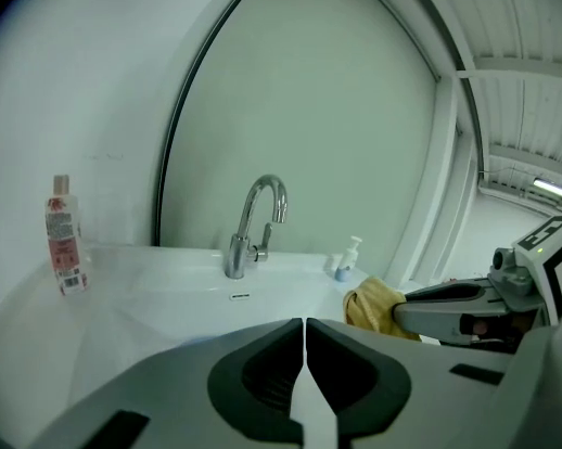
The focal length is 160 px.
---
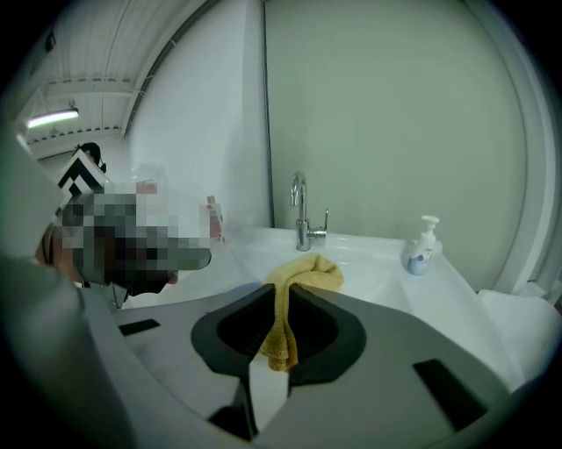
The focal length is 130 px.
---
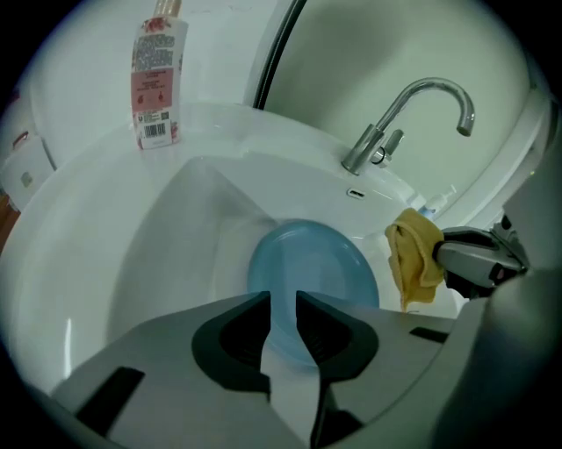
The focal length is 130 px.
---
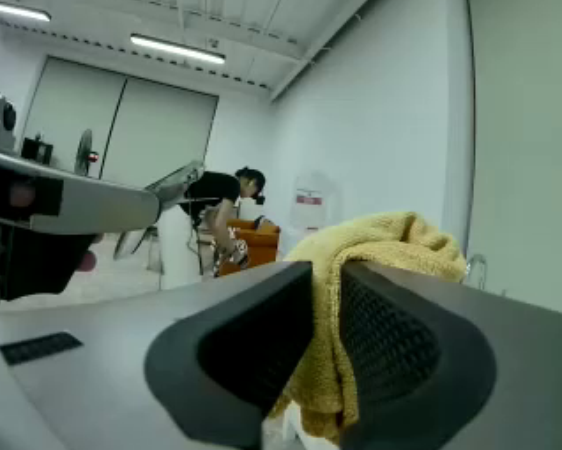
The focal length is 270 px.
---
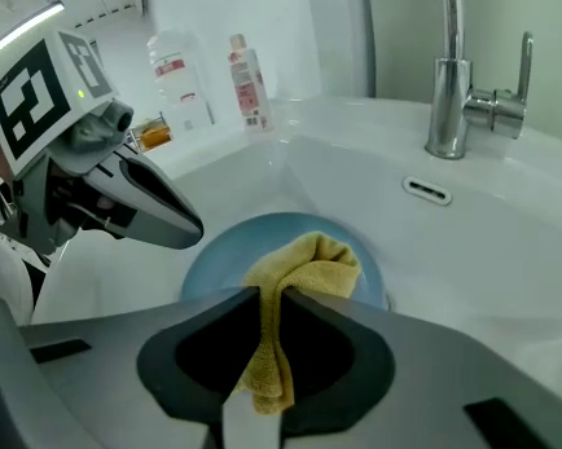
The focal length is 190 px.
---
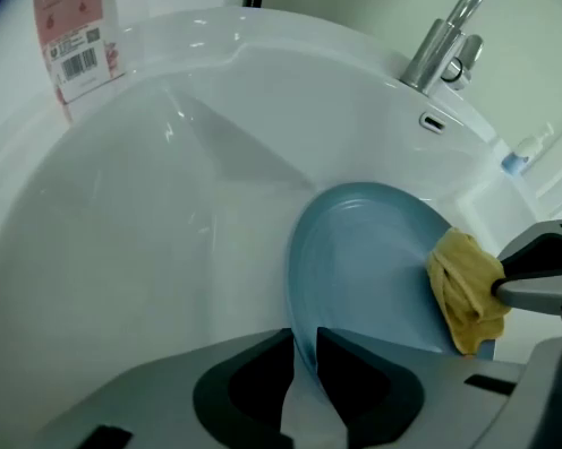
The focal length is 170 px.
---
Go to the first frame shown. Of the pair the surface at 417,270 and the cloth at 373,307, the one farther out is the surface at 417,270.
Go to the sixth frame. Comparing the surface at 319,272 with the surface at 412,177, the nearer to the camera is the surface at 319,272.
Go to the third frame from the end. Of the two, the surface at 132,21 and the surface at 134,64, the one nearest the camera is the surface at 132,21.
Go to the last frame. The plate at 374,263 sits 5.6 inches from the camera.
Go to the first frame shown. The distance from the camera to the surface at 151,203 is 17.4 inches.
